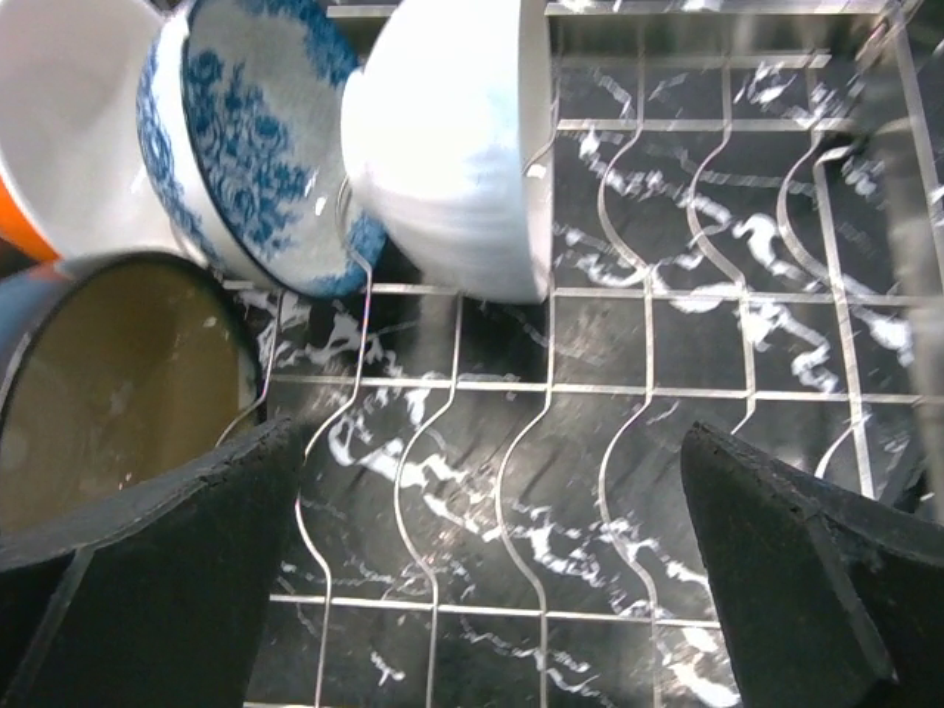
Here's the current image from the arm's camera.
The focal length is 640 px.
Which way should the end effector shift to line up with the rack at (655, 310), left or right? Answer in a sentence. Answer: For alignment with the rack at (655, 310), the direction of travel is right.
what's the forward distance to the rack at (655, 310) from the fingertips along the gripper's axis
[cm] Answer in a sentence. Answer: Measured along the approach axis, the fingertips are short of the rack at (655, 310) by 13.1 centimeters.
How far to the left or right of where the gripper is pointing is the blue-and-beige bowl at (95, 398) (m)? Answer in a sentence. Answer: Laterally, the blue-and-beige bowl at (95, 398) lies away from the gripper tips by 0.118 meters left.
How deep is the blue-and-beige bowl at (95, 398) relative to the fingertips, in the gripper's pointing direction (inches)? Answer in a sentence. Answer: Ignoring sideways offset, the blue-and-beige bowl at (95, 398) is ahead of the fingertips along the gripper's axis by 1.1 inches.
